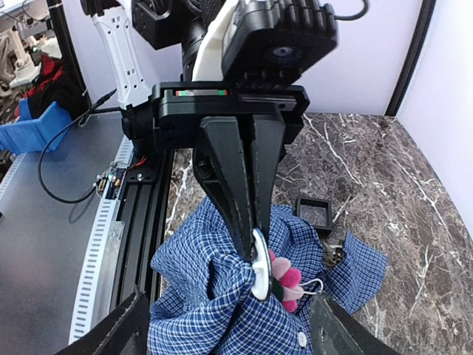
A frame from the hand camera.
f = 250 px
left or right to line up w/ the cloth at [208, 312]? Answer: left
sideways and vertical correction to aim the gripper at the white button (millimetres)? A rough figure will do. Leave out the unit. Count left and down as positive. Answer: -58, 102
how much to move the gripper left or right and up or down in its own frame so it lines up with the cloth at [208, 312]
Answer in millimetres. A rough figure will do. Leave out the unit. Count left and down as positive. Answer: 13, 43
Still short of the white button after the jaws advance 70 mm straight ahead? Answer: no
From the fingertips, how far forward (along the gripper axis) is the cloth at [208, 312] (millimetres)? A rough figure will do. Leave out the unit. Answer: 26
